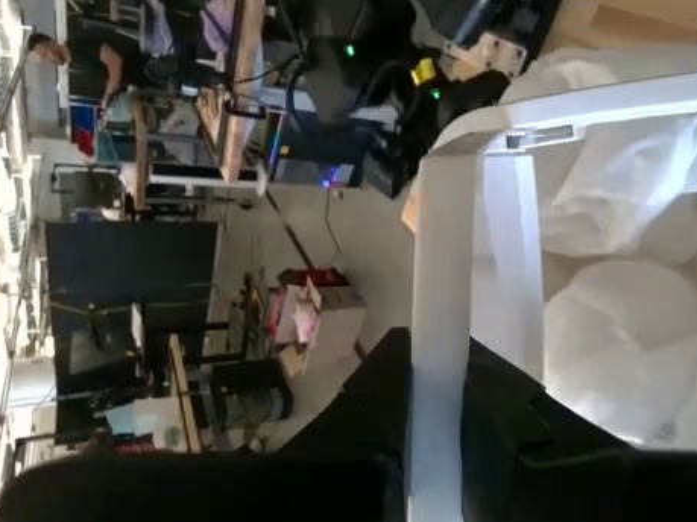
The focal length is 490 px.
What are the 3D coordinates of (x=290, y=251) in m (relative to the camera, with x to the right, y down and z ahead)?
(-0.441, -0.077, 3.891)

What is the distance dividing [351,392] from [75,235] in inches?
209.62

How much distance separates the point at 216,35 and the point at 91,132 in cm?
254.9

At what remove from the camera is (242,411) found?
3.94 meters

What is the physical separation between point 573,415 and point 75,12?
14.202 feet

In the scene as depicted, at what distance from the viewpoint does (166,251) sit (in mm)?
5060

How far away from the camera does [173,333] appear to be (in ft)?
15.31

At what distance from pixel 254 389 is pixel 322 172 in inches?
80.41

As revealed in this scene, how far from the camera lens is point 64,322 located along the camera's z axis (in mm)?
4716

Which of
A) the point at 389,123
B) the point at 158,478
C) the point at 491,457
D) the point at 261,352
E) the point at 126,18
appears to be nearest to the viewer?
the point at 158,478

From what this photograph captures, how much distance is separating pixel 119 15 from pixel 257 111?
2.01 m

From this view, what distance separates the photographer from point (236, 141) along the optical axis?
7.152 ft

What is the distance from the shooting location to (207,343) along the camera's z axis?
16.625 feet

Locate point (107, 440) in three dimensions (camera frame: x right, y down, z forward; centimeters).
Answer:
(-179.8, 134.8, 378.3)

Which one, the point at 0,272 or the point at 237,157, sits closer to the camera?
the point at 237,157

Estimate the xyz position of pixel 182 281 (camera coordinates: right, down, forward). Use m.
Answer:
(-1.672, 0.210, 5.134)

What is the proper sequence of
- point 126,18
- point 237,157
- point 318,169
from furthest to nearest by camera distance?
point 126,18 > point 318,169 > point 237,157

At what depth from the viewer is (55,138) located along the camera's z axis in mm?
4946

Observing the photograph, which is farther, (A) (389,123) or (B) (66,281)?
(B) (66,281)

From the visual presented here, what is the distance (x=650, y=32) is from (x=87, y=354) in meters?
4.98

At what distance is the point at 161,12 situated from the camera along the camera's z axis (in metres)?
2.32

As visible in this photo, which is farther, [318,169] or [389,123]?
[318,169]

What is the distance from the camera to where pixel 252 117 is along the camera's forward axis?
213.1cm
